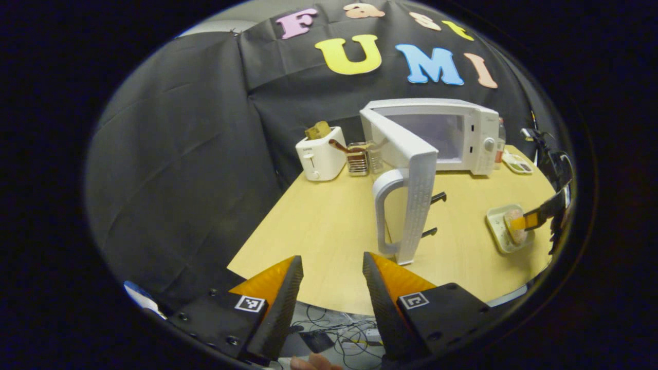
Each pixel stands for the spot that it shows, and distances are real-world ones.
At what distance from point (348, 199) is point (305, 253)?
225mm

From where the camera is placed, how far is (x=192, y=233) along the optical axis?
487 millimetres

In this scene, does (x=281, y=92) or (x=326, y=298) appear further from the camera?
(x=281, y=92)

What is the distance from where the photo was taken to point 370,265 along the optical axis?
0.384 ft

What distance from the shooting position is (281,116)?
34.73 inches

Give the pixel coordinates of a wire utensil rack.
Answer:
[358,159]

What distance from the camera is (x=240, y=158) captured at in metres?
0.769

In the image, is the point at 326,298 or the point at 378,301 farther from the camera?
the point at 326,298

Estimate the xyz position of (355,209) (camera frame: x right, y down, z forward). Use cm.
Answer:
(7.5, 7.0, 44.2)

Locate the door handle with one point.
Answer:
(382, 215)

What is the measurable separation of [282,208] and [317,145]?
0.863 feet

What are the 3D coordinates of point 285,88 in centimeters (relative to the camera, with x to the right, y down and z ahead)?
(-25.2, -64.8, 76.6)

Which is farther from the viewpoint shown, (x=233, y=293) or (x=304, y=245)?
(x=304, y=245)

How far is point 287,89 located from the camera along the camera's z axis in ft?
2.517

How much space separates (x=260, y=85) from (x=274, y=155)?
1.824ft

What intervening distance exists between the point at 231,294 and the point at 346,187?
497 mm

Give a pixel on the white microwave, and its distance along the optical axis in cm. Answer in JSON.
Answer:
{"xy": [462, 135], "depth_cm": 35.5}

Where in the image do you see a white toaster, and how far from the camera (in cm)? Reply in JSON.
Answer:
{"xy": [320, 154], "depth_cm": 53.3}

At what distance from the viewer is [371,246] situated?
12.77 inches

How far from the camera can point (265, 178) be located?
93.0 cm

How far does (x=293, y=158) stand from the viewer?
1.059 m
